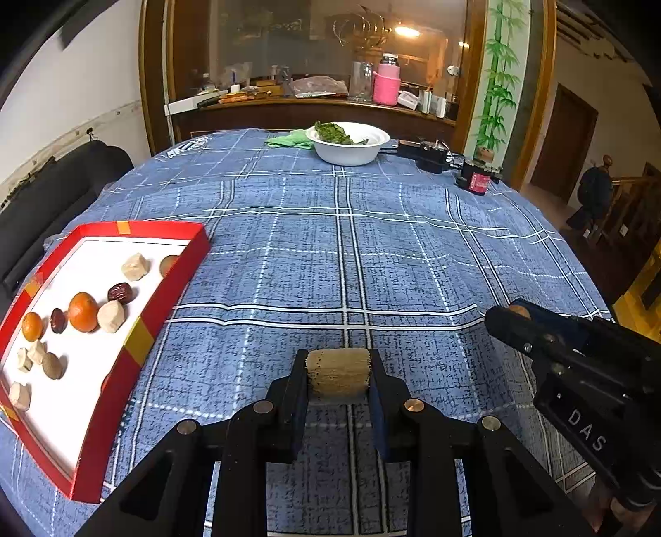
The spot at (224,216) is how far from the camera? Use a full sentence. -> Measured from the camera, the spot at (224,216) is 27.6 cm away.
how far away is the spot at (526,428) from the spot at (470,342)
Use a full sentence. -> The distance from the spot at (470,342) to the spot at (526,428) is 8.6 cm.
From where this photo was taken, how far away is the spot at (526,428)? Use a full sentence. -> From the look of it, the spot at (526,428) is 12.4 cm from the camera.
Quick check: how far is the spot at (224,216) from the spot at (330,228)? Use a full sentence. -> Between the spot at (224,216) and the spot at (330,228), the distance is 13.0 cm.
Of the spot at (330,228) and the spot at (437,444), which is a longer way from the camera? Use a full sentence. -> In this photo, of the spot at (330,228) and the spot at (437,444), the more distant one is the spot at (330,228).
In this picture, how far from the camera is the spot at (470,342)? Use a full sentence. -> From where the picture was taken, the spot at (470,342) is about 17.7 cm away.
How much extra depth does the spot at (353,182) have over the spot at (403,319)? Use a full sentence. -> How much farther the spot at (353,182) is than the spot at (403,319) from the camera: 12.7 cm.
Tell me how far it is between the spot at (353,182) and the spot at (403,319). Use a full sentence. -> A string stretched from the spot at (353,182) to the spot at (403,319) would measure 21.3 cm.
